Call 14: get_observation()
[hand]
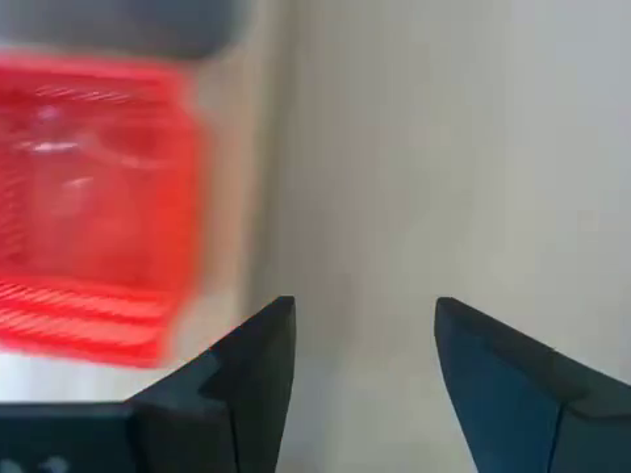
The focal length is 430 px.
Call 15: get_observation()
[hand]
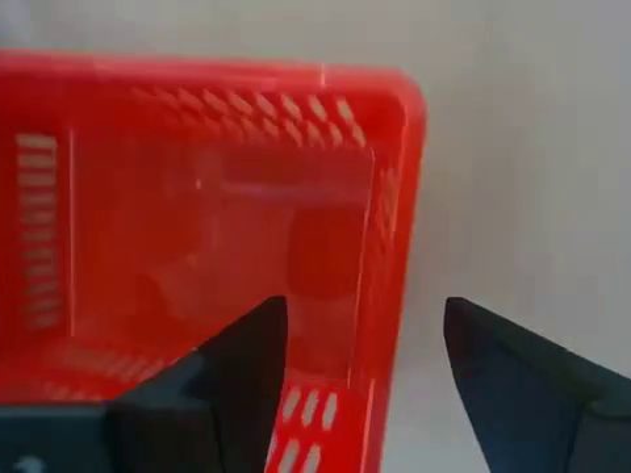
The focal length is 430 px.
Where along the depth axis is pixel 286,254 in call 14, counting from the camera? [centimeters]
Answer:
26
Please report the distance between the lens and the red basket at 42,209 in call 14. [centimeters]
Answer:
24
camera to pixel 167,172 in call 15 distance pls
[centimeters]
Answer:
15
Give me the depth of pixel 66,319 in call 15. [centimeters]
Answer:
17
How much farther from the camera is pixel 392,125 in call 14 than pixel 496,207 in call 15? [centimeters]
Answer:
11
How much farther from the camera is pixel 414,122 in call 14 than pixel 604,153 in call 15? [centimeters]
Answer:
11
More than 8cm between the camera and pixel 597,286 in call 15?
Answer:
yep
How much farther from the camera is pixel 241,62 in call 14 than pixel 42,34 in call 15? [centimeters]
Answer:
5
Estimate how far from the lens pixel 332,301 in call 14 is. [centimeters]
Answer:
26
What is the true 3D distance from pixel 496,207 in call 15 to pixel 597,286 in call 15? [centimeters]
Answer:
4
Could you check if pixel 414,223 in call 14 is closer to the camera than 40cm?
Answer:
yep
